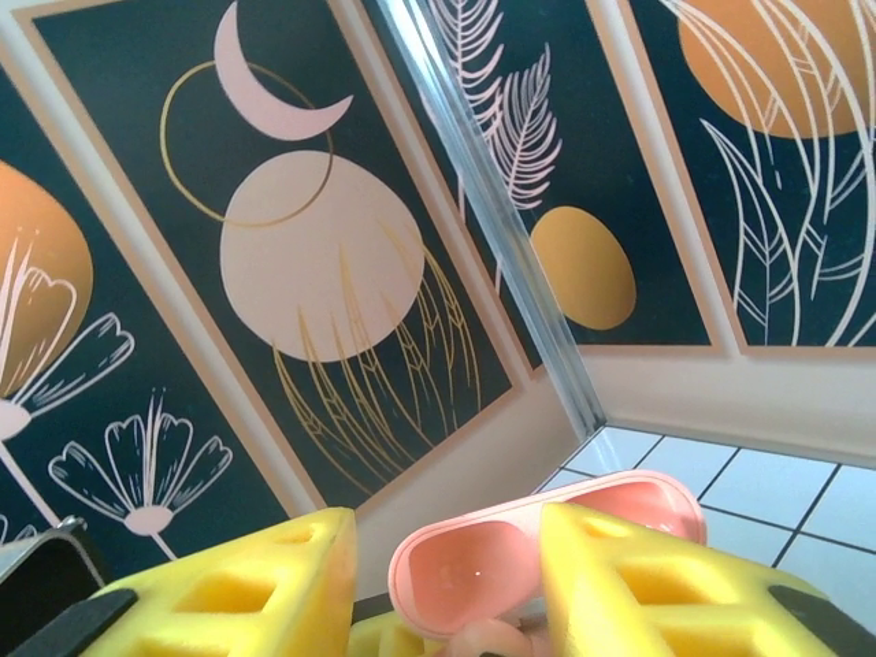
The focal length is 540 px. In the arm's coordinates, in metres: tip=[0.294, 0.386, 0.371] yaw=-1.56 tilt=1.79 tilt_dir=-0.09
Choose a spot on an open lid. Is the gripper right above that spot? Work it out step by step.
Open lid: at (472, 572)
Spot straight below the gripper: (505, 635)
Offset right in the image: about -0.003 m
Offset up in the image: about 0.011 m
Image right, in the arm's axes = (cos(yaw), sin(yaw)) = (cos(-1.56), sin(-1.56)) = (0.011, -1.000)
Image up, in the arm's axes = (-sin(yaw), cos(yaw)) = (1.000, 0.011)
Move = offset right * image right + offset up * image up = -0.003 * (0.011, -1.000) + 0.011 * (1.000, 0.011) = (0.011, 0.003) m
New position = tip + move = (0.294, 0.386) + (0.011, 0.003) = (0.305, 0.389) m
Distance to move = sqrt(0.011^2 + 0.003^2) = 0.011 m
Lined up (within 0.02 m)? 0.011 < 0.02, so yes
